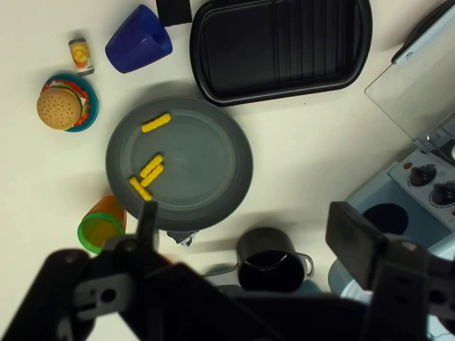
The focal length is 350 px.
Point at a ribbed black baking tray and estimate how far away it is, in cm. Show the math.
Pixel: (241, 47)
Edge pixels: (189, 53), (368, 53)
Apparent size = 368 - 189 = 179 px
Actual size ≈ 26.0 cm
Distance from the camera = focal length * actual size / apparent size = 350 * 26.0 / 179 = 50.8 cm
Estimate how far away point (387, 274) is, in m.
0.095
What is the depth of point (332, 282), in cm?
62.5
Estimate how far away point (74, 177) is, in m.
0.656
